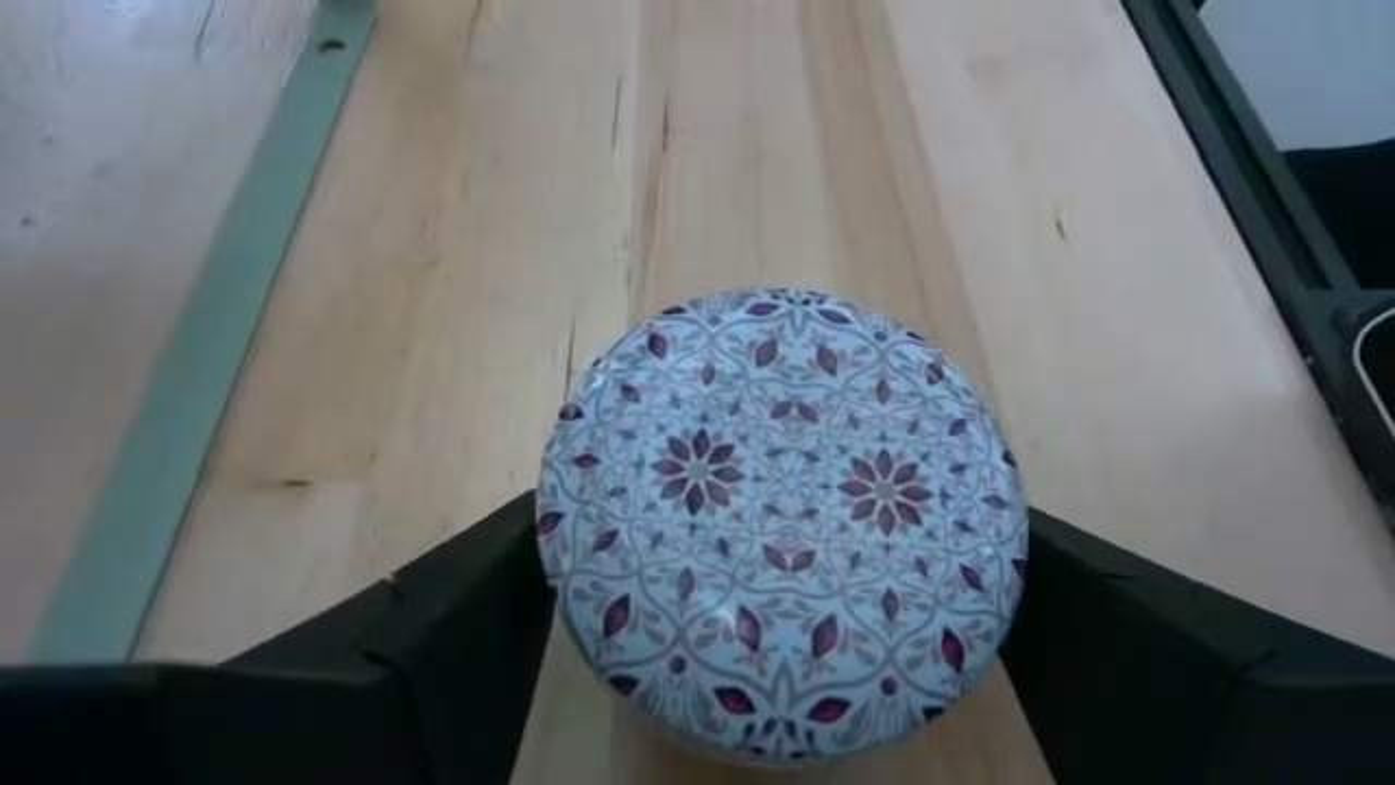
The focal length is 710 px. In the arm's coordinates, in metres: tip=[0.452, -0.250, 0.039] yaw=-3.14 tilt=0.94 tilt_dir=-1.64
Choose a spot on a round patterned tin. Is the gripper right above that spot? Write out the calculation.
Round patterned tin: at (779, 517)
Going straight down, the gripper lands at: (768, 522)
Gap right in the image ≈ -0.004 m
Gap up in the image ≈ -0.012 m
Image right, in the arm's axes = (cos(yaw), sin(yaw)) = (cos(-3.14), sin(-3.14)) = (-1.000, -0.002)
Image up, in the arm's axes = (-sin(yaw), cos(yaw)) = (0.002, -1.000)
Move = gap right × image right + gap up × image up = -0.004 × (-1.000, -0.002) + (-0.012) × (0.002, -1.000) = (0.004, 0.012) m
New position = tip + move = (0.452, -0.250) + (0.004, 0.012) = (0.456, -0.238) m
Length of the move = √(0.004² + 0.012²) = 0.013 m
Lined up (within 0.02 m)? 0.013 < 0.02, so yes
